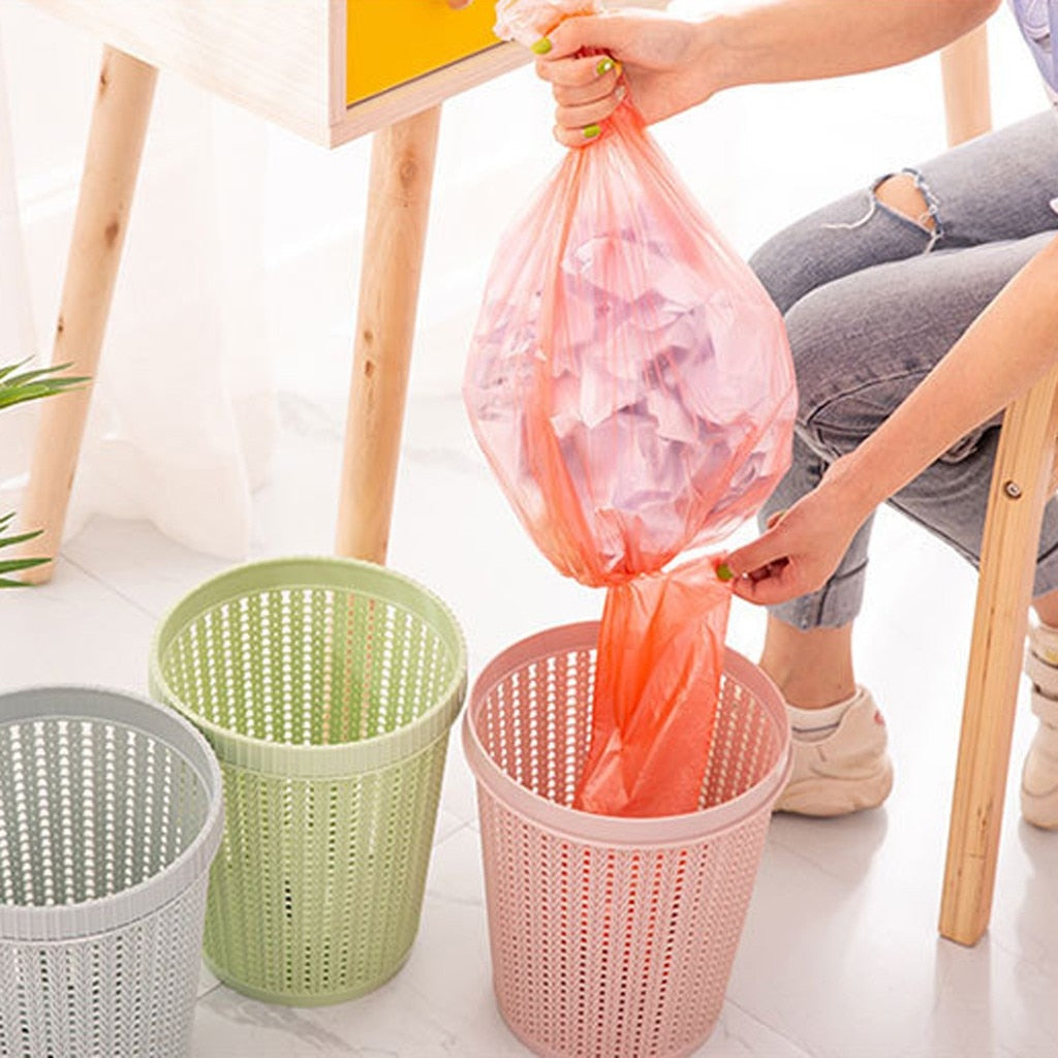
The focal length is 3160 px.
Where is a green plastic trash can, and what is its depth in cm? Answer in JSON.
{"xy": [315, 765], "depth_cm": 218.5}
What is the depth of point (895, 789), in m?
2.567
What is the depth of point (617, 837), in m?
2.151
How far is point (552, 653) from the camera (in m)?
2.342
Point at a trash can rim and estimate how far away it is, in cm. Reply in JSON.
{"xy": [615, 825], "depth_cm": 214.7}
